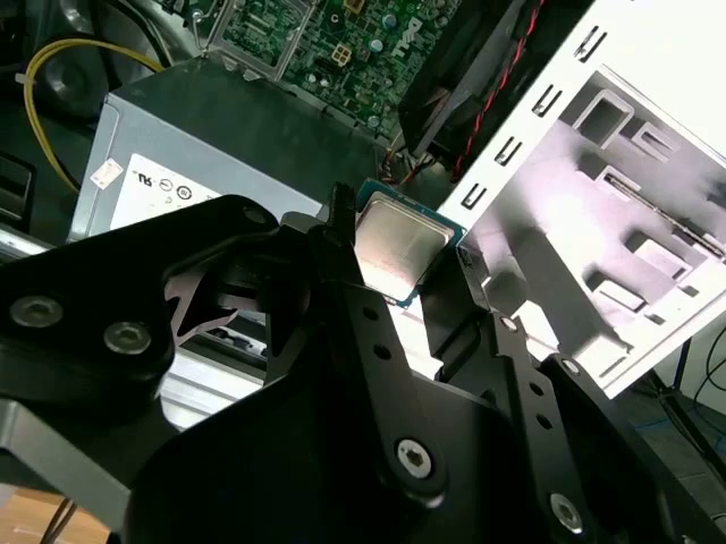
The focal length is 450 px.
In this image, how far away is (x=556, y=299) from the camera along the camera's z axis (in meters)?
0.312

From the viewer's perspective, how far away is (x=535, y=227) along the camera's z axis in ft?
1.241

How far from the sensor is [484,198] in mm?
185

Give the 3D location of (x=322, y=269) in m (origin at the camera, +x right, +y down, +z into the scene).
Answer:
(-0.009, 0.000, 0.098)

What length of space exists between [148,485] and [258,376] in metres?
0.195

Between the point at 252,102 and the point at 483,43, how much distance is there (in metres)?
0.144

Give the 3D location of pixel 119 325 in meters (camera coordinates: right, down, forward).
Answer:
(-0.036, 0.008, 0.066)

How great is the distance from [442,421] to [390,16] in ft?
0.892

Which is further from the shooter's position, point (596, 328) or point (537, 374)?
point (596, 328)

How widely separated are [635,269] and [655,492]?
371 millimetres

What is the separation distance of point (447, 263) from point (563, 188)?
0.258 m

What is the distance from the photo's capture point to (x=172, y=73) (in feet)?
0.757

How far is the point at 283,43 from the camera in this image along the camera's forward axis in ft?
0.965

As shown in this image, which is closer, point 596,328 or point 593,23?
point 593,23

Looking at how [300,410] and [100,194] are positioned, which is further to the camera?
[100,194]

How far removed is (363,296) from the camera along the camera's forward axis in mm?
93

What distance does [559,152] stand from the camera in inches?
13.54

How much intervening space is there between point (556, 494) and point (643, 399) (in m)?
1.919

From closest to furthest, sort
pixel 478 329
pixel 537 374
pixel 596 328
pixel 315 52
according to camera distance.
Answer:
pixel 537 374 → pixel 478 329 → pixel 596 328 → pixel 315 52

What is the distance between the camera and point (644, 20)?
0.296 meters

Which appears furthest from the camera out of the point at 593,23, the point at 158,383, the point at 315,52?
the point at 315,52

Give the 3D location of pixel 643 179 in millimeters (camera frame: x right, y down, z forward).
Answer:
(224, -72, 353)

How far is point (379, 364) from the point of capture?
77mm
